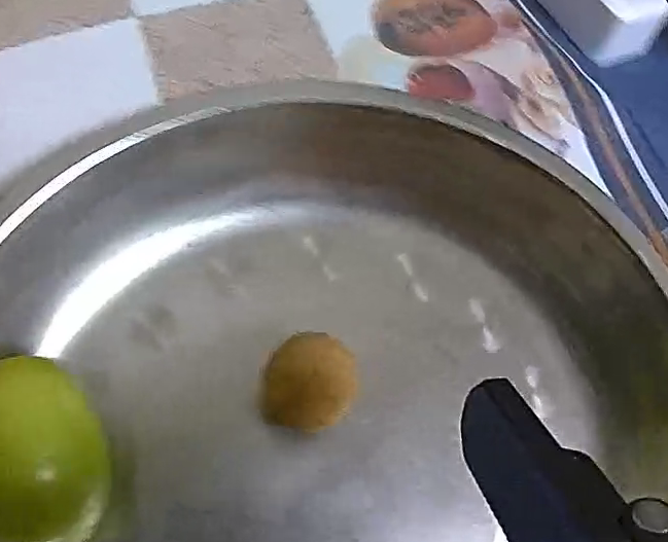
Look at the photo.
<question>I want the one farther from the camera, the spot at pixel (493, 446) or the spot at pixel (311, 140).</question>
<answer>The spot at pixel (311, 140)</answer>
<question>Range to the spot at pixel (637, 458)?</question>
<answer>7.1 in</answer>
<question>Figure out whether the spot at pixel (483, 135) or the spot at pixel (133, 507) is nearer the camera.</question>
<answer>The spot at pixel (133, 507)</answer>
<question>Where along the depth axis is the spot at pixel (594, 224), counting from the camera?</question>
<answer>7.4 in</answer>
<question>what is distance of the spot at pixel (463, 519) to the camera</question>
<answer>6.9 in</answer>
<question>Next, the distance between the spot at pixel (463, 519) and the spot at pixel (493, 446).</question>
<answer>3.4 in</answer>
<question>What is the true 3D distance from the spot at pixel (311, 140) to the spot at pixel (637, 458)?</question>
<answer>5.8 in</answer>
